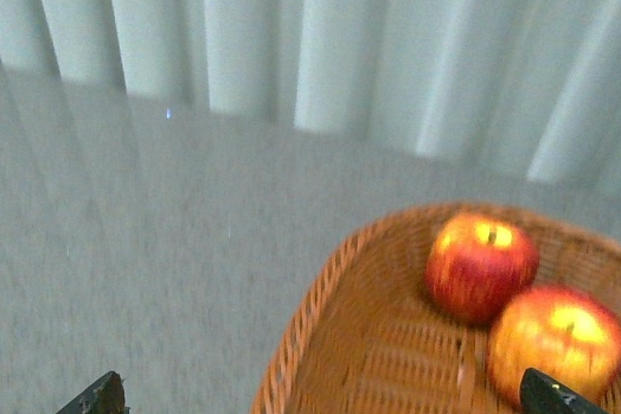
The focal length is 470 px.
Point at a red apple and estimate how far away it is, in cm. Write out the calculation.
Position in the image: (482, 261)
Edges: (448, 312), (508, 223)
Size in the image = sqrt((508 - 448)^2 + (312 - 223)^2) = 107 px
Real size: about 7.2 cm
Distance from the camera = focal length * real size / size in the image = 470 * 7.2 / 107 = 31.6 cm
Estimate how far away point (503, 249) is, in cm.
29.9
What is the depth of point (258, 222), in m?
0.464
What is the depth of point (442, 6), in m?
0.493
